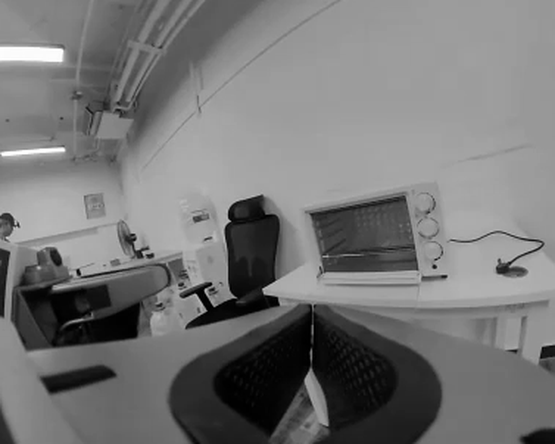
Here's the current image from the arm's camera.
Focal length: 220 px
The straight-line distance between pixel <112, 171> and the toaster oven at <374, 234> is 6.2 meters.
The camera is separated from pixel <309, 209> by 0.7 meters.
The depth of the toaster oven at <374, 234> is 0.8 meters.
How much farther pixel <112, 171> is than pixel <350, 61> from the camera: 3.9 meters.
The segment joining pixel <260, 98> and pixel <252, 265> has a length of 1.2 meters.
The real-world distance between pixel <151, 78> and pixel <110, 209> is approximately 3.4 meters.
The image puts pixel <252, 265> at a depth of 1.6 meters.
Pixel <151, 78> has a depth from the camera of 2.9 meters.
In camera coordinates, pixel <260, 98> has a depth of 1.5 meters.
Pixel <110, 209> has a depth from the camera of 4.8 meters.
